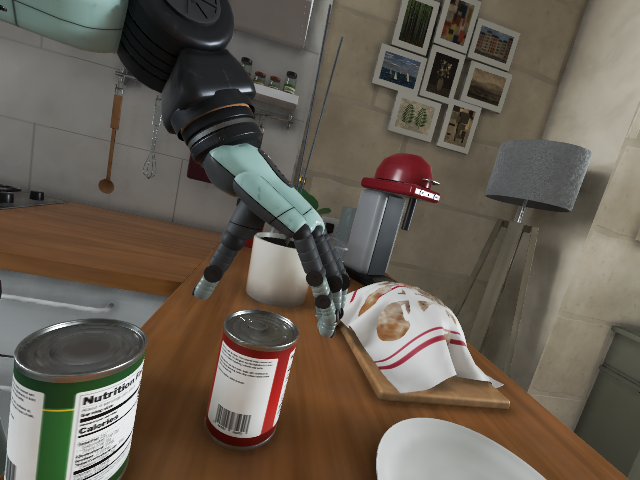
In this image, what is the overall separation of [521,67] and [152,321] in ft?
5.292

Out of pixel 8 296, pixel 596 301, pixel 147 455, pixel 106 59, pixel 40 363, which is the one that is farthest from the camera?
pixel 596 301

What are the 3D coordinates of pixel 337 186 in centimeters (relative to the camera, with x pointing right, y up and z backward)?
(7.3, 22.4, -126.1)

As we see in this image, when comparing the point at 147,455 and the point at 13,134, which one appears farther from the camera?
the point at 13,134

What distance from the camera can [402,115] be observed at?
1.222m

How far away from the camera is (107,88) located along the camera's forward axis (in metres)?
1.069

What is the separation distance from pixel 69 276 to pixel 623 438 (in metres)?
1.765

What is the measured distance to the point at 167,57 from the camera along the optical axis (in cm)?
21.7

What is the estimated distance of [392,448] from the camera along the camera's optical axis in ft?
1.029

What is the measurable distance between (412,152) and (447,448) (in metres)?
1.141

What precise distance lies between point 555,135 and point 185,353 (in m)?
1.578

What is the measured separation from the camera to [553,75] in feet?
4.248

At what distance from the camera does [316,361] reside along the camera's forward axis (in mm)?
466

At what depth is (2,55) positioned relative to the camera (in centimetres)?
101.1

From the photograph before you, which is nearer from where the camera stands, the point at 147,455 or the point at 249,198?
the point at 249,198

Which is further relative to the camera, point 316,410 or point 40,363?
point 316,410

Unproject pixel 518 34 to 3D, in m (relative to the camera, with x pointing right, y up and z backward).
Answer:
(0.804, 0.832, -1.221)

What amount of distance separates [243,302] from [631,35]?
157.2cm

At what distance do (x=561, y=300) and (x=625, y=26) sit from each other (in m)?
1.013

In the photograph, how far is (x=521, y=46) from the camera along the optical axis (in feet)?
4.111

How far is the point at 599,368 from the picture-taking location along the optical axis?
117.8cm

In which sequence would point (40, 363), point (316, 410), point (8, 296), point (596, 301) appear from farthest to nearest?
point (596, 301)
point (8, 296)
point (316, 410)
point (40, 363)

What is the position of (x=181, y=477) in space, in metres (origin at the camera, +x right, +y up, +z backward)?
(-0.114, -0.196, -0.249)
